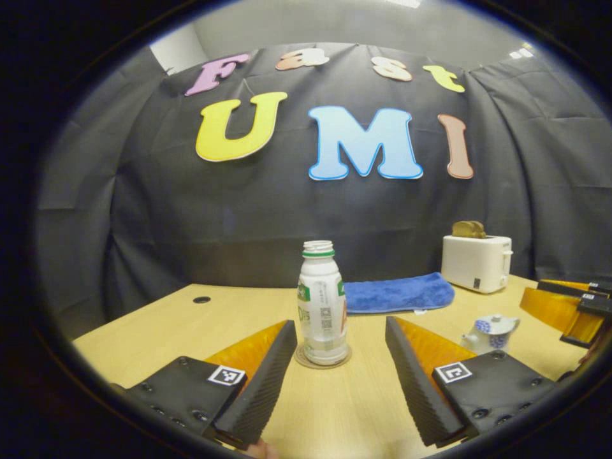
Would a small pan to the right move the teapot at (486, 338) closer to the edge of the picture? no
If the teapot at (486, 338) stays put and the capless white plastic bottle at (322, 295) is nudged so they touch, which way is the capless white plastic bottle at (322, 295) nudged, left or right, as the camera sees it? right
